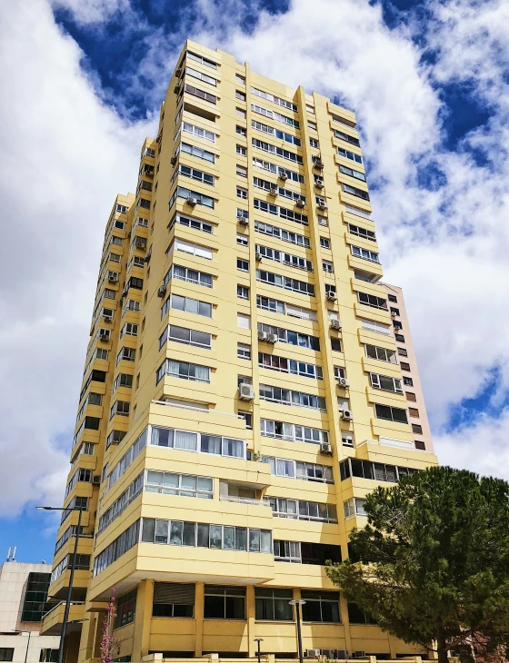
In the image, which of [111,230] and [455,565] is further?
[111,230]

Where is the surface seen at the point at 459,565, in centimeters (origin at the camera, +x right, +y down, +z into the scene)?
(953, 1088, 2688)

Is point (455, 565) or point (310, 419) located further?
point (310, 419)

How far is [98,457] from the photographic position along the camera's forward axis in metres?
48.6

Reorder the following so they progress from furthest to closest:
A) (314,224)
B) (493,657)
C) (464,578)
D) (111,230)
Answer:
(111,230) → (314,224) → (493,657) → (464,578)

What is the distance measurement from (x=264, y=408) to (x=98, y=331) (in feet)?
71.0

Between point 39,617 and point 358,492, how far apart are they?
58249mm

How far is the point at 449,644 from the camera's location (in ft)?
88.5

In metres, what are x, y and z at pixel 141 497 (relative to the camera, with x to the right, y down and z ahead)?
(-5.96, 8.74, 30.45)

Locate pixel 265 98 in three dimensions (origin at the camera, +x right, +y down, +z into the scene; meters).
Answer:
(1.09, -22.32, 55.34)

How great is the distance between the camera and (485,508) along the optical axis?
2692 cm

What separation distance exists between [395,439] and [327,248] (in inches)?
674

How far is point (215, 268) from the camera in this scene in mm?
42875

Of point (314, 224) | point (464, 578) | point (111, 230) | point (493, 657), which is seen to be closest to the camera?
point (464, 578)

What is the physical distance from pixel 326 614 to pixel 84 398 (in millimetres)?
29109

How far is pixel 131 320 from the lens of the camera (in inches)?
1945

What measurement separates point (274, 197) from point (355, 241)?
841cm

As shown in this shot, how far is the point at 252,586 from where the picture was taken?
110 ft

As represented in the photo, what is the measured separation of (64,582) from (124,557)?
14970 millimetres

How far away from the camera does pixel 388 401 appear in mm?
45188

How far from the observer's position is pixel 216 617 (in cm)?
3188

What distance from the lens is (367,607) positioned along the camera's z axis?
1163 inches

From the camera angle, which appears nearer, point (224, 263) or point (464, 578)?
point (464, 578)
